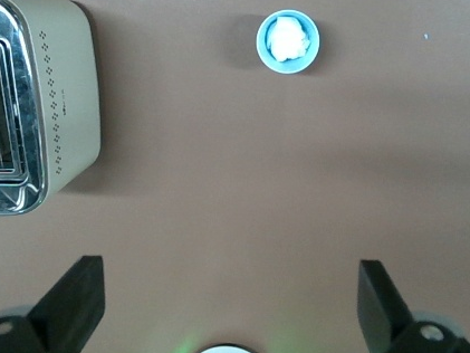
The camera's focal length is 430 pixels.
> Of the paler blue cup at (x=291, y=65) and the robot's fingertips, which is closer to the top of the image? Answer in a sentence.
The paler blue cup at (x=291, y=65) is nearer the top of the image than the robot's fingertips.
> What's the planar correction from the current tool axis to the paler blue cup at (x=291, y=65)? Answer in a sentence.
To center the paler blue cup at (x=291, y=65) on the tool axis, the gripper moves 5.3 cm to the right and 9.8 cm up.
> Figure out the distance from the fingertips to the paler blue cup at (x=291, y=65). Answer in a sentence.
From the end effector fingertips to the paler blue cup at (x=291, y=65) it is 43.5 cm.
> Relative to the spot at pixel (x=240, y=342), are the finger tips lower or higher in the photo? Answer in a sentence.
In the photo, the finger tips appear higher than the spot at pixel (x=240, y=342).
